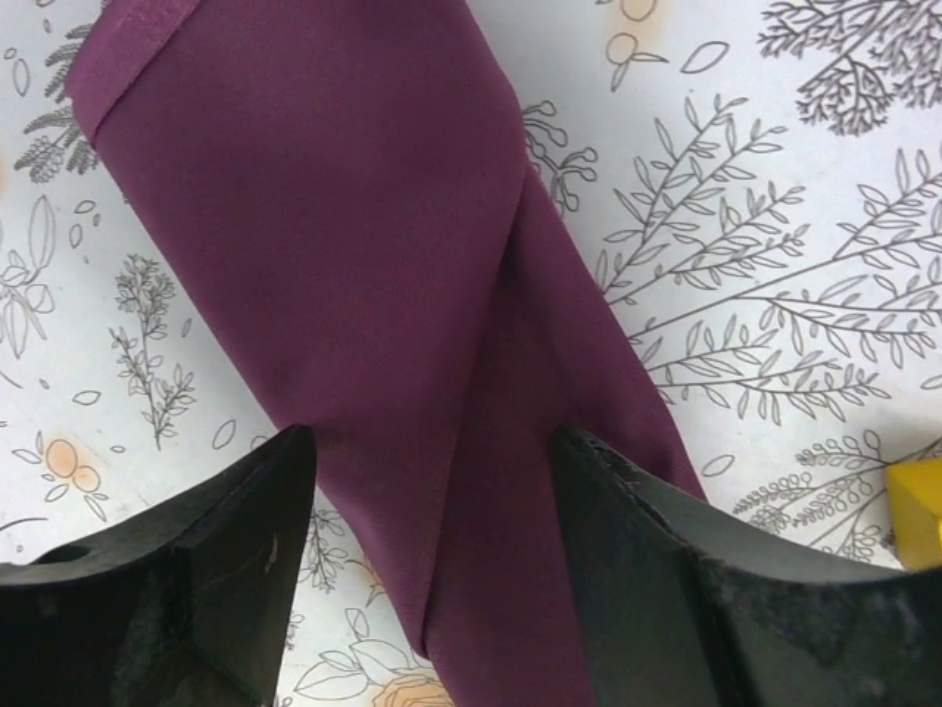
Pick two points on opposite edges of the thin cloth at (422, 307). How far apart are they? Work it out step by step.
Physical span ~ 8.2 cm
Edge pixels: (265, 409), (560, 219)
Span in the image = sqrt((560 - 265)**2 + (409 - 219)**2) = 351 px
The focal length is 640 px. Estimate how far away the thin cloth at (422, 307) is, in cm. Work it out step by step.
Depth = focal length * physical span / span in the image = 640 * 8.2 / 351 = 15.0 cm
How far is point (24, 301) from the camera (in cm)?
18.4
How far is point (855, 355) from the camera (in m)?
0.137
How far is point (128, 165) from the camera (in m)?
0.148
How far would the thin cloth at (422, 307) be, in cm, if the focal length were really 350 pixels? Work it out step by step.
Depth = focal length * physical span / span in the image = 350 * 8.2 / 351 = 8.2 cm
